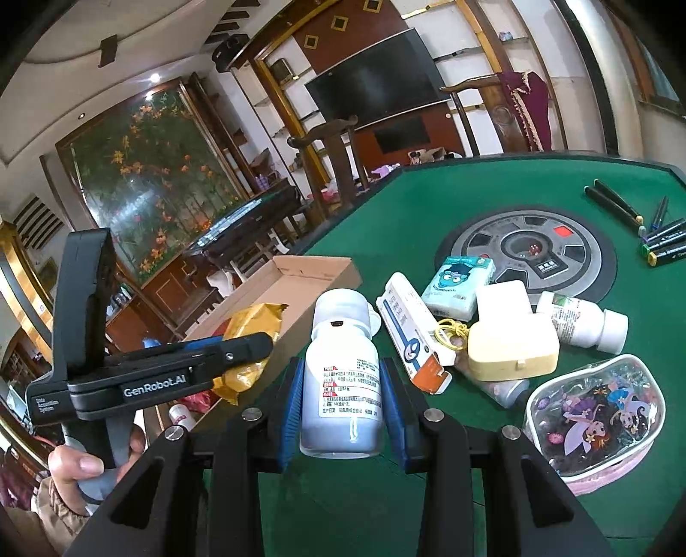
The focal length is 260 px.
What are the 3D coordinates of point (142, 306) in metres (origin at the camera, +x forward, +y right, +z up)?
(2.153, -2.032, -0.104)

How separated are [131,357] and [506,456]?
0.215 metres

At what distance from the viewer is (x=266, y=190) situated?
3.201m

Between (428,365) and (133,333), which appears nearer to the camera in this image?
(428,365)

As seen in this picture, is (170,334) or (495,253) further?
(170,334)

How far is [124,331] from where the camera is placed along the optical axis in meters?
2.012

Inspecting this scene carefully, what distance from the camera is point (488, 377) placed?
140mm

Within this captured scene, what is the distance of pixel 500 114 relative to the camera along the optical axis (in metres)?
0.760

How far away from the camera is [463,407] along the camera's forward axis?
0.158m

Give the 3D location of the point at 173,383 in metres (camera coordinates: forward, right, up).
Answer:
(0.105, -0.081, -0.043)

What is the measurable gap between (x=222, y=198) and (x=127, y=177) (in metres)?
1.303

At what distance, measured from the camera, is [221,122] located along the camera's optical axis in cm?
267.8

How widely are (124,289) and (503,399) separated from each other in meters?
2.985

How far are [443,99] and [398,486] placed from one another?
7.516 feet

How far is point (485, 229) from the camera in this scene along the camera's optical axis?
30.7cm

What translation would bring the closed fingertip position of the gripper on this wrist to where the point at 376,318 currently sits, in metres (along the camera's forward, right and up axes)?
(0.119, 0.034, 0.015)

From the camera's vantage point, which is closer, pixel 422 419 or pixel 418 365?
pixel 422 419

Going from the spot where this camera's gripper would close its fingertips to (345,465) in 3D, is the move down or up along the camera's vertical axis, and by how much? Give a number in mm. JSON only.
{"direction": "down", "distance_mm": 86}

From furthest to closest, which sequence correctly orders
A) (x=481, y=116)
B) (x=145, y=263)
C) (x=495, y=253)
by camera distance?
(x=145, y=263), (x=481, y=116), (x=495, y=253)

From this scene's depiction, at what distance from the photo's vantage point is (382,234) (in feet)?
1.418

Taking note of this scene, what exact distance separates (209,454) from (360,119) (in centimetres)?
262.1

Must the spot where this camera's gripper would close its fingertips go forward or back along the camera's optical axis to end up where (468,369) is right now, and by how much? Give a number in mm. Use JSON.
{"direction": "forward", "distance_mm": 35}

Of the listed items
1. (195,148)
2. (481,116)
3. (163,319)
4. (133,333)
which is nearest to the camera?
(163,319)

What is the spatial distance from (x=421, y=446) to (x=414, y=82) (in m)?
2.343

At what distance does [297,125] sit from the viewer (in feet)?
8.119

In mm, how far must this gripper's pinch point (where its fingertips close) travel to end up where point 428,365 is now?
75

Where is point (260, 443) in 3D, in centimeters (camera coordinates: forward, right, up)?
(6.8, -2.4, -4.5)
